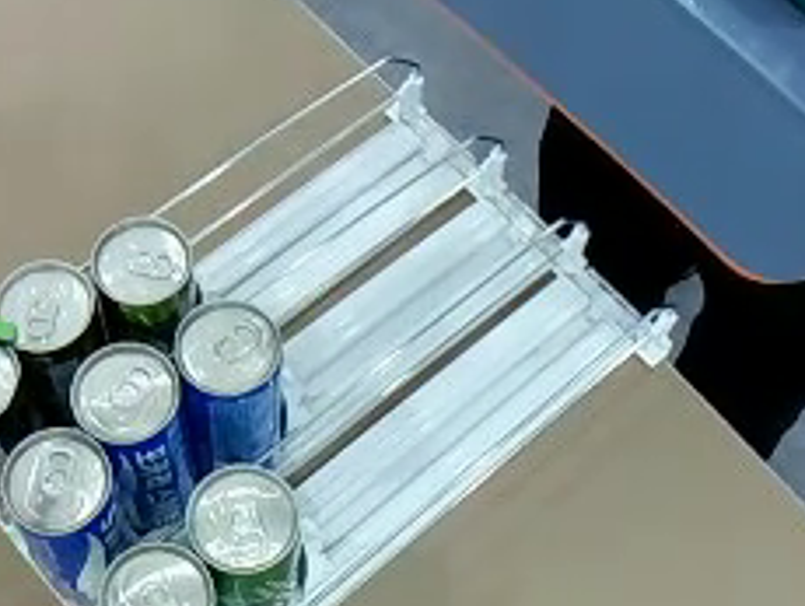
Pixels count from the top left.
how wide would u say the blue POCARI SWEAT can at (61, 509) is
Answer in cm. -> About 4.7 centimeters across.
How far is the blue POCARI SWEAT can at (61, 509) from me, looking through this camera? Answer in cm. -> Somewhere near 55.2 centimeters.
